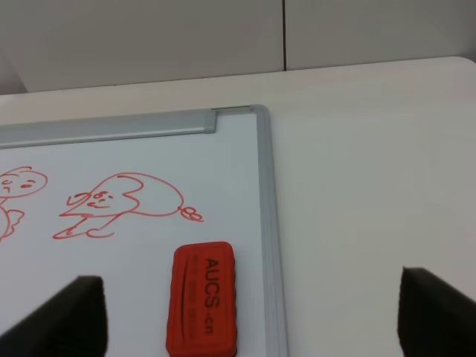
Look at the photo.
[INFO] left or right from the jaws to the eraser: Left
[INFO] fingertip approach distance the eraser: 20.9 centimeters
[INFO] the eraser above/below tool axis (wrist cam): 16.8 centimeters down
